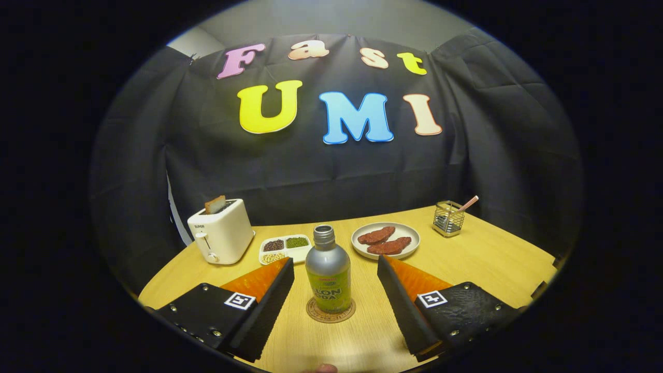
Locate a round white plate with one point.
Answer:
(409, 243)

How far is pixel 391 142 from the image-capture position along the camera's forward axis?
2.375 ft

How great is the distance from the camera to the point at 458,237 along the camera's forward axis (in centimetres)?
39.5

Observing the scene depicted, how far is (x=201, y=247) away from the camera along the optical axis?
289 millimetres

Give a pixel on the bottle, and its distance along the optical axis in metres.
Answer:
(328,269), 0.169 metres

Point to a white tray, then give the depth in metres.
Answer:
[285, 248], 0.422 metres

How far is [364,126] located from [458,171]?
0.588 metres

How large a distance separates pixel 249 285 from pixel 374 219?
1.817 ft

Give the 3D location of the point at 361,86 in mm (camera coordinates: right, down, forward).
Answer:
(122, -597, 669)

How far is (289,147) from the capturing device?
64.9 cm

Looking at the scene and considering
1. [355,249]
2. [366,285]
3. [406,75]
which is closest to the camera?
[366,285]

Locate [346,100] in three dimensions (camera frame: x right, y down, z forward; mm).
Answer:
(45, -487, 667)

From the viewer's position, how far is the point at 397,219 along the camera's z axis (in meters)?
0.581

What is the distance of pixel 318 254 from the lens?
0.591 feet

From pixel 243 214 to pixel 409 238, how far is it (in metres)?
0.483

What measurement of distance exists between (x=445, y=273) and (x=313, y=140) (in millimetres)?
682

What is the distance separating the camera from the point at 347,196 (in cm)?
72.5

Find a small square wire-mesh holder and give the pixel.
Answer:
(448, 218)

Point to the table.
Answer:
(481, 259)

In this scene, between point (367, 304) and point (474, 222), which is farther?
point (474, 222)

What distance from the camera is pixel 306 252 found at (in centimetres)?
40.7

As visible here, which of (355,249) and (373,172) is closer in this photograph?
(355,249)
